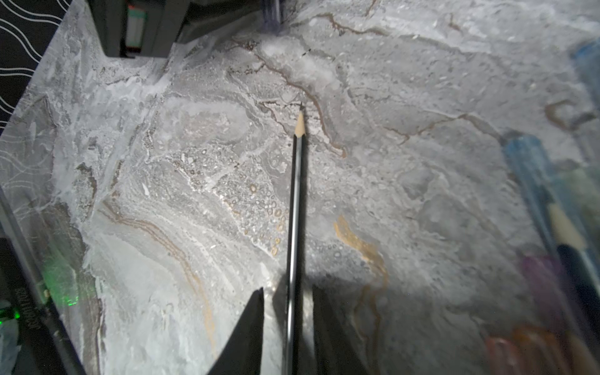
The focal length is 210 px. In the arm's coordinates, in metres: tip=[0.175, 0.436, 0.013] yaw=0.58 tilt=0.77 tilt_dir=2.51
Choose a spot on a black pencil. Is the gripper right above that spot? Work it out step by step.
Black pencil: at (297, 194)
Going straight down, the gripper lands at: (292, 302)
Gap right in the picture ≈ 0.003 m
Gap up in the picture ≈ 0.047 m
Picture right, in the arm's axes = (cos(yaw), sin(yaw)) = (cos(0.58), sin(0.58)) = (0.836, 0.548)
Picture up, in the arm's axes = (-sin(yaw), cos(yaw)) = (-0.548, 0.836)
Move = gap right · picture right + gap up · picture up = 0.003 · (0.836, 0.548) + 0.047 · (-0.548, 0.836) = (-0.023, 0.041) m
Target = tip + move = (0.175, 0.436) + (-0.023, 0.041) = (0.152, 0.477) m
Length of the move = √((-0.023)² + 0.041²) = 0.047 m
Lined up (within 0.02 m)? 0.047 ≥ 0.02, so no
